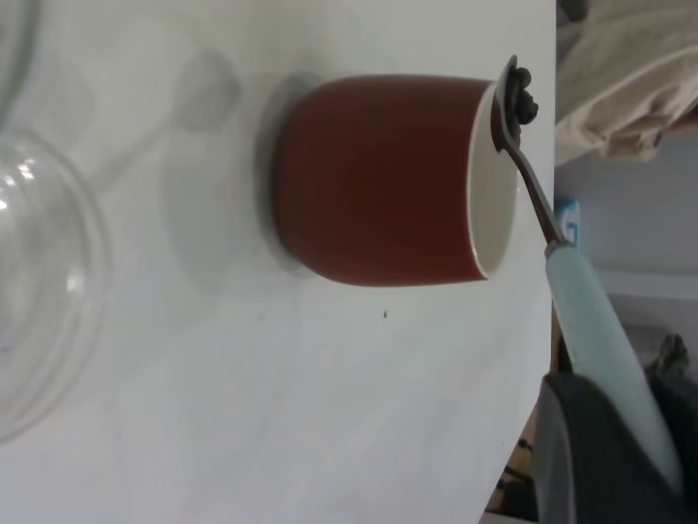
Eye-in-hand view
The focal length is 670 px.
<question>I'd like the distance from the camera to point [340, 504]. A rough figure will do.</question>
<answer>The depth is 37 centimetres.</answer>
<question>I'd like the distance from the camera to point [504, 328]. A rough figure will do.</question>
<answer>The depth is 68 centimetres.</answer>
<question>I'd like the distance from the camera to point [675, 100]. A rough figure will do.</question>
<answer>The depth is 95 centimetres.</answer>
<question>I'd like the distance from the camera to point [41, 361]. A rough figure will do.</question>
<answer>The depth is 19 centimetres.</answer>
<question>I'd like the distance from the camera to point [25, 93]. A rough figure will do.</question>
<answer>The depth is 18 centimetres.</answer>
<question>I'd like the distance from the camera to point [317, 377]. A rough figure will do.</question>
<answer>The depth is 34 centimetres.</answer>
